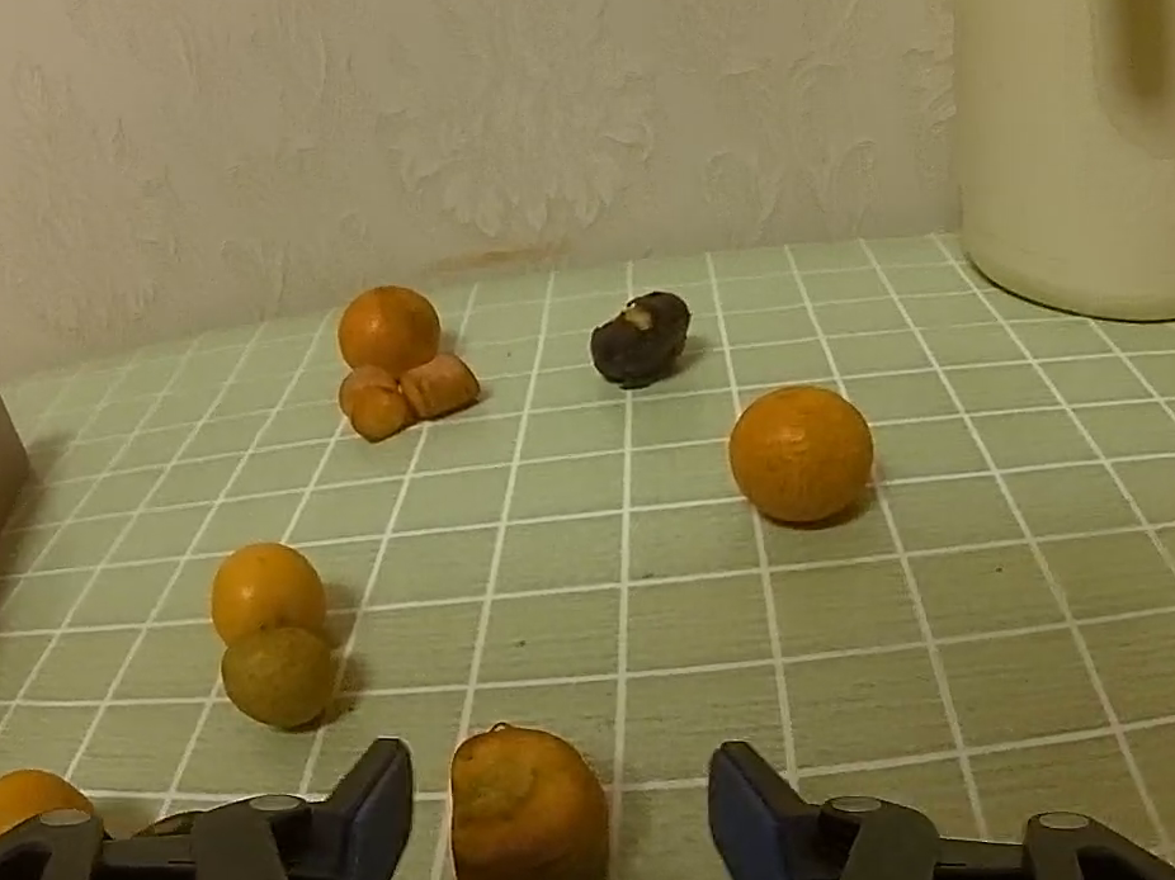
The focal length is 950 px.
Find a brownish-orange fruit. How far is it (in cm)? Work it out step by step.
Position in the image: (529, 817)
Opposite edges: (450, 824), (606, 820)
Size in pixels = sqrt((606 - 450)^2 + (824 - 820)^2) = 156 px
True size: about 3.0 cm
Distance from the camera = focal length * true size / size in pixels = 950 * 3.0 / 156 = 18.3 cm
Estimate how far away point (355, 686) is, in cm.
24.3
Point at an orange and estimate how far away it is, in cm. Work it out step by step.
Position in the image: (797, 444)
Opposite edges: (728, 455), (873, 455)
Size in pixels = 873 - 728 = 145 px
True size: about 4.0 cm
Distance from the camera = focal length * true size / size in pixels = 950 * 4.0 / 145 = 26.2 cm
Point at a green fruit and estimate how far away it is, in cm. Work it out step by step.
Position in the image: (275, 673)
Opposite edges: (279, 628), (279, 728)
Size in pixels = 728 - 628 = 100 px
True size: about 2.5 cm
Distance from the camera = focal length * true size / size in pixels = 950 * 2.5 / 100 = 23.8 cm
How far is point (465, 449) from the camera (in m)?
0.335
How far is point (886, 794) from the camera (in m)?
0.186
